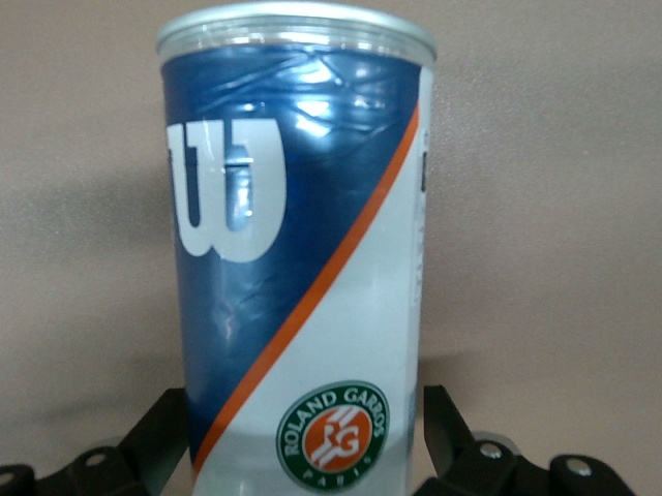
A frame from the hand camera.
- In the gripper's own coordinates, how far up or down is the can near <300, 237> from its approach axis (millimeters)?
- That's 71 millimetres up, gripper frame.
